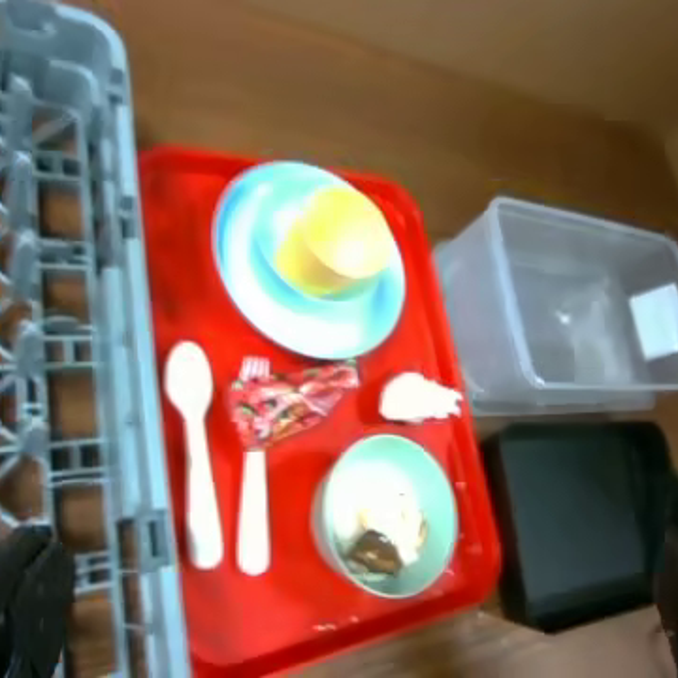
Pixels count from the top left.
**Based on this photo, what's the distance between the pale mint-green bowl seen at (394, 451) and the white plastic fork seen at (257, 368) (millimetres)? Reply in plain English.**
The pale mint-green bowl seen at (394, 451) and the white plastic fork seen at (257, 368) are 132 millimetres apart.

**open gripper how much for the shiny red crinkled wrapper seen at (281, 403) (millimetres)? Reply in plain English.**
The physical width of the shiny red crinkled wrapper seen at (281, 403) comes out to 47 millimetres.

**What does the shiny red crinkled wrapper seen at (281, 403) measure lengthwise (millimetres)? Reply in plain English.**
A ruler laid along the shiny red crinkled wrapper seen at (281, 403) would read about 91 millimetres.

**Distance of the pale mint-green bowl seen at (394, 451) from the lens (millimetres)? Reply in plain English.**
Along the camera's viewing axis, the pale mint-green bowl seen at (394, 451) is 508 millimetres out.

